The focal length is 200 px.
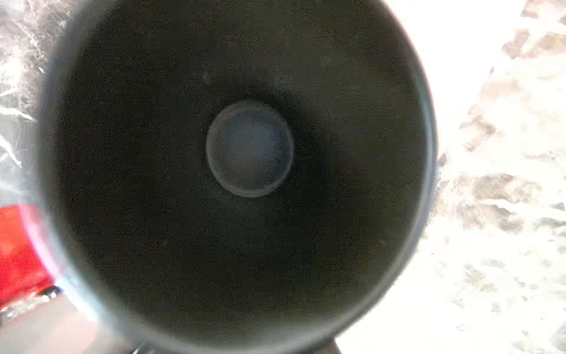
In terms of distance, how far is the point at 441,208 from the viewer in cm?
20.2

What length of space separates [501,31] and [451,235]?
189 mm

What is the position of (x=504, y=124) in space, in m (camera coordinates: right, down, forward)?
(0.221, -0.047, 0.197)

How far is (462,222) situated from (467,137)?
3.16 inches

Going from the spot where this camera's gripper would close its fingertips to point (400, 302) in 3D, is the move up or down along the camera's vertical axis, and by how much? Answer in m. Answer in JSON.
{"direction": "down", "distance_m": 0.074}

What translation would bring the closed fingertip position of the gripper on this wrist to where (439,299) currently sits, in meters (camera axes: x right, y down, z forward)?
(0.164, 0.071, 0.111)

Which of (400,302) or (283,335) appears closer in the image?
(283,335)

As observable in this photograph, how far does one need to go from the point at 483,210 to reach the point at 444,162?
0.202 ft

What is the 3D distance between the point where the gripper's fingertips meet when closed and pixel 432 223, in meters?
0.188

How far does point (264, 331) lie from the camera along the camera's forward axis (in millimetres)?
56

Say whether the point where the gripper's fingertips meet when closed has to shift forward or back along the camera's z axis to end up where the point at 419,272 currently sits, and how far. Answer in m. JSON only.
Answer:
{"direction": "forward", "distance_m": 0.110}

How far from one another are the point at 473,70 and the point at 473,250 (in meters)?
0.167

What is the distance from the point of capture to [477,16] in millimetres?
189

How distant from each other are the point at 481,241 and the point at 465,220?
0.085ft

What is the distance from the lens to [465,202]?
201 mm

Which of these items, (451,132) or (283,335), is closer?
(283,335)

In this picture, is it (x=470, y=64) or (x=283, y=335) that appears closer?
(x=283, y=335)

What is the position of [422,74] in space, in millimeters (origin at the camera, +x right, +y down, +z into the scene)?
(42, -29, 60)

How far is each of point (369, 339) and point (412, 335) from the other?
45 mm

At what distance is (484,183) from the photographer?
0.199m

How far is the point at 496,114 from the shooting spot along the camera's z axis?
0.645ft

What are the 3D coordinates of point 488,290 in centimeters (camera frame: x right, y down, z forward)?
(21.1, 11.1, 20.4)

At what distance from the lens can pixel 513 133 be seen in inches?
7.75

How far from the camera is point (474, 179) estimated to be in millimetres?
200

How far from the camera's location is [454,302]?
0.205m
